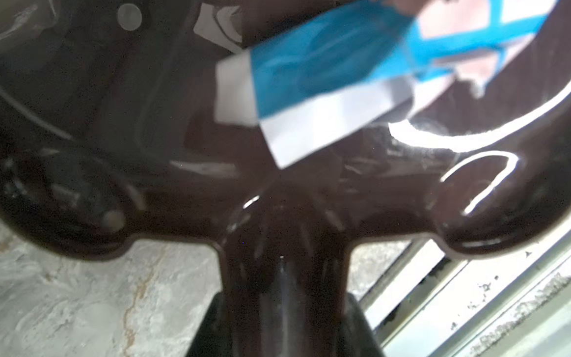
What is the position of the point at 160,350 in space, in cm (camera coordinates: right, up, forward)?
(-5.4, -6.8, 15.4)

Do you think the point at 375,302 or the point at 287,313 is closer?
the point at 287,313

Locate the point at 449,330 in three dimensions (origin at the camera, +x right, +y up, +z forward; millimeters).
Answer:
(68, -57, 145)

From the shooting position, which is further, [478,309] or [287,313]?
[478,309]

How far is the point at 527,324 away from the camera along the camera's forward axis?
0.458ft

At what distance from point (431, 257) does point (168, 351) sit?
116 millimetres

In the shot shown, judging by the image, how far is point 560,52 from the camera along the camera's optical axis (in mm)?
64

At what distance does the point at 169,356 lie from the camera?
15.7 centimetres

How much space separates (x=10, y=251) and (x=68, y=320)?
0.037 meters

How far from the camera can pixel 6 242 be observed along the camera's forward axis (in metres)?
0.122

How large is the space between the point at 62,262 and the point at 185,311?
4.9cm

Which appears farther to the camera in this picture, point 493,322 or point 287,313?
point 493,322

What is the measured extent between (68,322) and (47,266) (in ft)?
0.097

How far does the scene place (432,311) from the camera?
0.139m

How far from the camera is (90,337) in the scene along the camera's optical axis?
0.491 ft

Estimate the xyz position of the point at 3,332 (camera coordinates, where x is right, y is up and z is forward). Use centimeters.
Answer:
(-11.7, -5.8, 14.9)

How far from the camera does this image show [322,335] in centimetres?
7.7

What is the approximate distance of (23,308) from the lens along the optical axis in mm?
140

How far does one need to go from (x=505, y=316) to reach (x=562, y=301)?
2.1 cm

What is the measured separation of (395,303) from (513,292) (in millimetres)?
44

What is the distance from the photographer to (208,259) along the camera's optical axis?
0.125 meters
